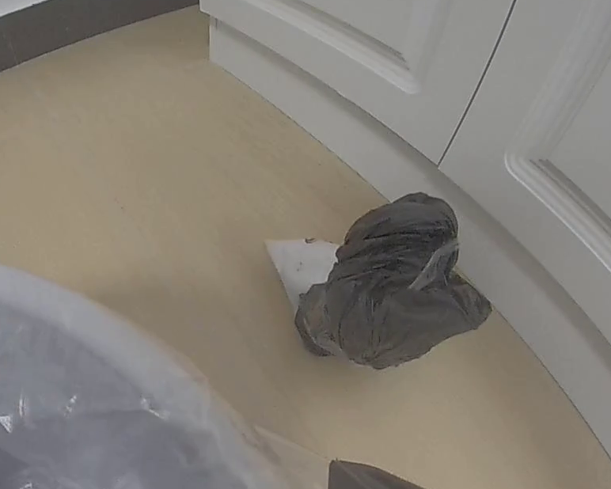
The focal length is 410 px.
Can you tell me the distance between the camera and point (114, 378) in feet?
0.287

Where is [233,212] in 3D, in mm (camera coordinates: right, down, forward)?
(-76, -34, 441)

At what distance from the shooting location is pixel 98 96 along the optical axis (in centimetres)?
52.7

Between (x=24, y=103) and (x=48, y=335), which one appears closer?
(x=48, y=335)

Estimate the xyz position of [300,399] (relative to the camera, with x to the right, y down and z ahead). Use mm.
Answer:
(1, 127, 337)

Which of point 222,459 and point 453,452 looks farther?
point 453,452

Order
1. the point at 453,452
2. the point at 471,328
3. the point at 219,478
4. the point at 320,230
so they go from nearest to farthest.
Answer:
the point at 219,478 → the point at 471,328 → the point at 453,452 → the point at 320,230

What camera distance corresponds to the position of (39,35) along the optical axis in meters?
0.553

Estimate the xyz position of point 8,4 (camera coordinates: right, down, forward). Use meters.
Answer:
(-0.429, -0.403, 0.479)

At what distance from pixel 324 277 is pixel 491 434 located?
0.692ft

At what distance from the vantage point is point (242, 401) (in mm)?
323

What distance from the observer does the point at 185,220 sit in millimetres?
421

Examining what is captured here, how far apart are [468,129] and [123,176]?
35.8 centimetres

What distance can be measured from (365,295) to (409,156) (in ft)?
0.716

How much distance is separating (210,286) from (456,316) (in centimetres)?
22.5

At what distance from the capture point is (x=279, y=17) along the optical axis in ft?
1.492

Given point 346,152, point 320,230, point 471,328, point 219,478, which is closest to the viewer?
point 219,478

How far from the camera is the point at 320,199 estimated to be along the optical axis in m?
0.481

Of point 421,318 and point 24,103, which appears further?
point 24,103

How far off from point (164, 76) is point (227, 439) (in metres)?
0.610

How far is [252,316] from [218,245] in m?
0.084

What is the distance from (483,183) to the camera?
0.382 metres

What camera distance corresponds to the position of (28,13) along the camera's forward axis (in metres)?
0.514
